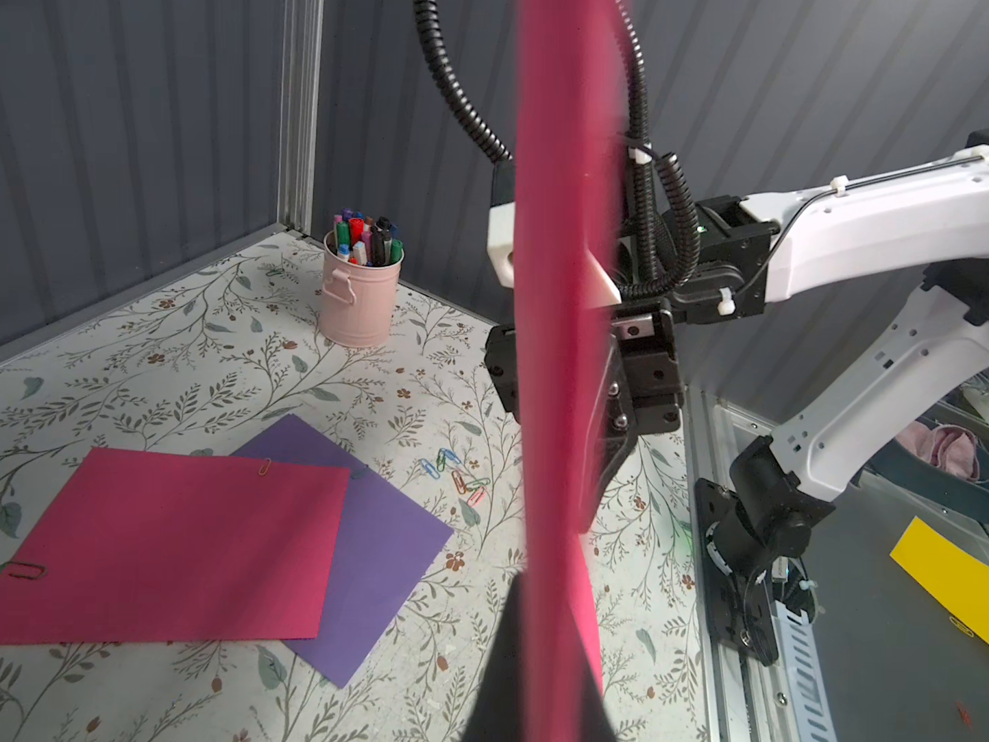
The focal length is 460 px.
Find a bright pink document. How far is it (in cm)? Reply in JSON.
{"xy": [175, 546], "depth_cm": 36.3}
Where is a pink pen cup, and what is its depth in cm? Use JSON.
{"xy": [358, 304], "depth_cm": 56.2}
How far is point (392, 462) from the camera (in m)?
0.488
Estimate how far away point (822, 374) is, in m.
0.742
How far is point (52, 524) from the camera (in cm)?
34.8
